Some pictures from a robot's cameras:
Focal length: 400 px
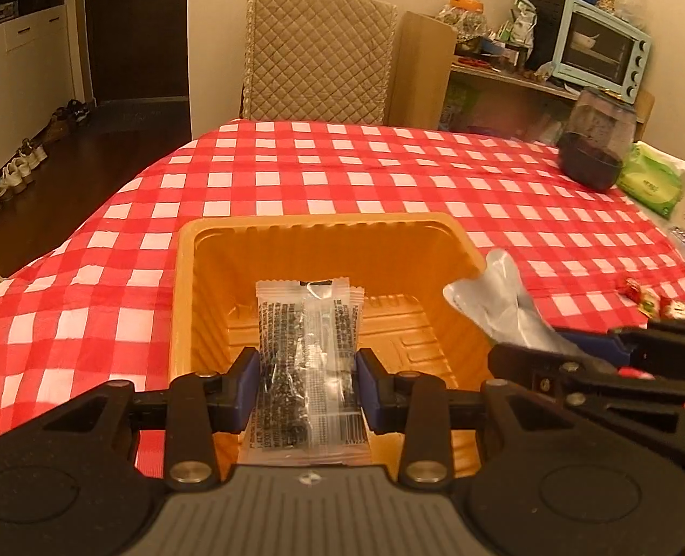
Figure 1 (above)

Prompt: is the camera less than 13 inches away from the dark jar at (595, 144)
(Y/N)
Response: N.

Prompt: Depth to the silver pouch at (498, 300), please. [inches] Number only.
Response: 7.5

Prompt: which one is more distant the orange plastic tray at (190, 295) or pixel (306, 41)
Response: pixel (306, 41)

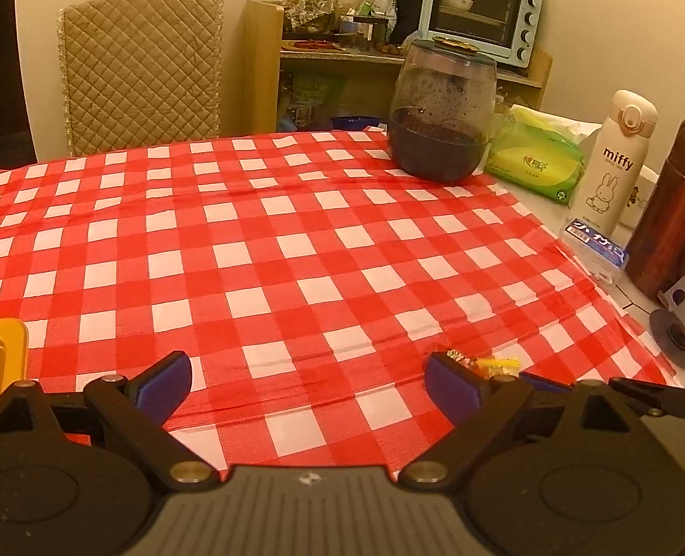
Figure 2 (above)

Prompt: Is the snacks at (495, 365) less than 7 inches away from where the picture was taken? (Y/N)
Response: N.

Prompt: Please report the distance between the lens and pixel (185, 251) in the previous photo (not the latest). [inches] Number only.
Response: 9.9

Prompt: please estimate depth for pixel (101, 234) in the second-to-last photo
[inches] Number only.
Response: 13.6

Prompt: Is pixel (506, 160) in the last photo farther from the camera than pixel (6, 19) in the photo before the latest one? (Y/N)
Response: N.

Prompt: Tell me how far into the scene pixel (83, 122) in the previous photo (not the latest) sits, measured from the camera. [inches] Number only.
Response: 89.5

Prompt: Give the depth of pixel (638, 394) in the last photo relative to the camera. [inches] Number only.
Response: 7.1

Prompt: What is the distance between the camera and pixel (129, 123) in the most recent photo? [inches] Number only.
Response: 35.4

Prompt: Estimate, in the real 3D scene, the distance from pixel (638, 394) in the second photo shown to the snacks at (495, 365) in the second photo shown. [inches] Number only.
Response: 4.1

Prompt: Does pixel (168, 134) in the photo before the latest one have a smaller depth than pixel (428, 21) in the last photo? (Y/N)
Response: N.

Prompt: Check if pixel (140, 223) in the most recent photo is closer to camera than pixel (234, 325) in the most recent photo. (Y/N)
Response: N.

